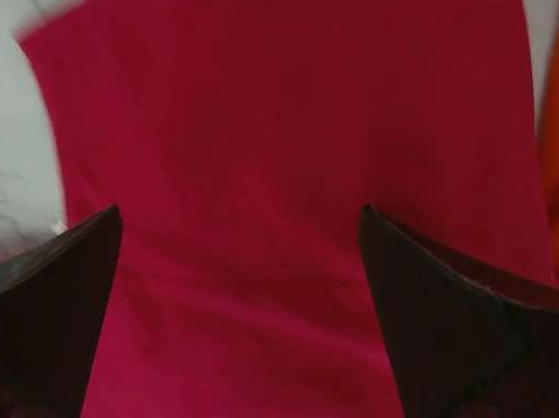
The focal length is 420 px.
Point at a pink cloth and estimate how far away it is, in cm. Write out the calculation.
Position in the image: (304, 61)
Edges: (65, 186), (533, 133)
Apparent size = √((533 − 65)² + (186 − 133)²) = 471 px
Actual size ≈ 19.6 cm
Distance from the camera = focal length × actual size / apparent size = 420 × 19.6 / 471 = 17.5 cm
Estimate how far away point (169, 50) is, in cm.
17.2
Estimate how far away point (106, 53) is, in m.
0.177
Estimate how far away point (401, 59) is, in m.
0.159
